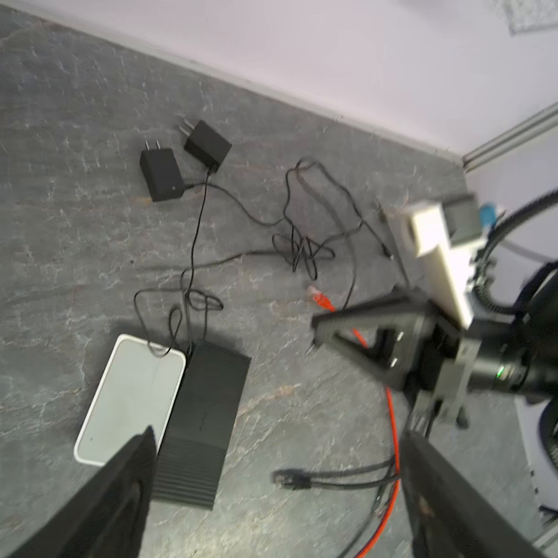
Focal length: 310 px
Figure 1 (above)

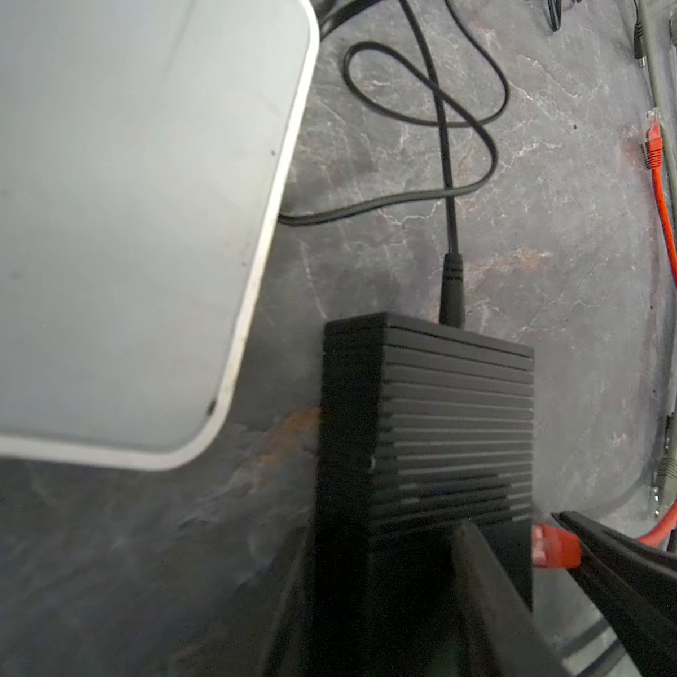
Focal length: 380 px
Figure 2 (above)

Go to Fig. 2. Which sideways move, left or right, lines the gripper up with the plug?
right

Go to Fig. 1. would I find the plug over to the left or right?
left

